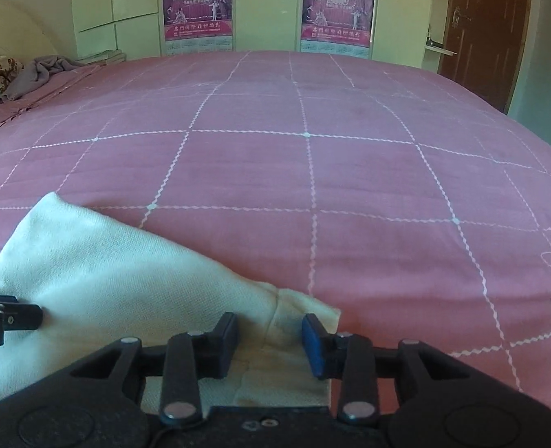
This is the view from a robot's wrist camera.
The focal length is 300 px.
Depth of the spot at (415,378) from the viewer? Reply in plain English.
I'd estimate 2.6 in.
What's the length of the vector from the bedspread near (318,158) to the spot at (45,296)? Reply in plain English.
Straight line: 11.9 in.
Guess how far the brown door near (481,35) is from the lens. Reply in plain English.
66.0 in.
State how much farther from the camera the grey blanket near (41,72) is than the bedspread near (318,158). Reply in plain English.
Looks like 19.3 in.
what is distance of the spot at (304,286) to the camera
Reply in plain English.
Close to 8.2 in.
